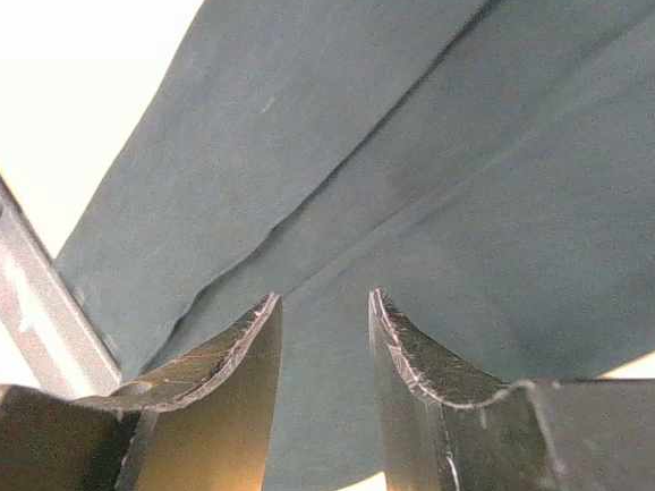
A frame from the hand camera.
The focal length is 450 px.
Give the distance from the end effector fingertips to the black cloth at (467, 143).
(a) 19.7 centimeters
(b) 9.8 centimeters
b
